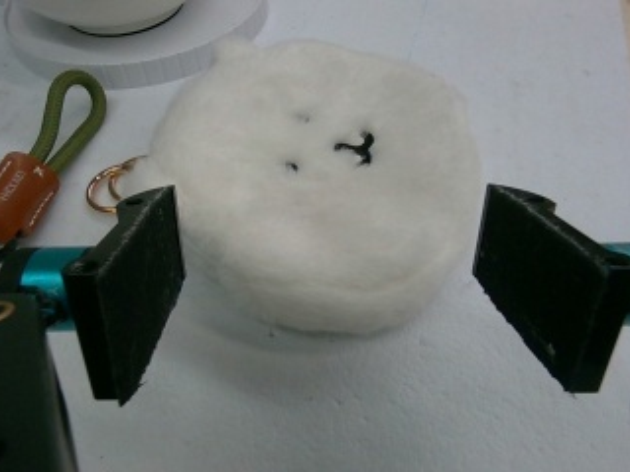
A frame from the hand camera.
Which sits in front relative to the camera, the surface at (75, 433) or the keychain at (6, 201)?
the surface at (75, 433)

Need to know the nearer one: the surface at (491, 58) or the surface at (300, 449).
the surface at (300, 449)

The surface at (280, 193) is how far from the camera?
177 millimeters

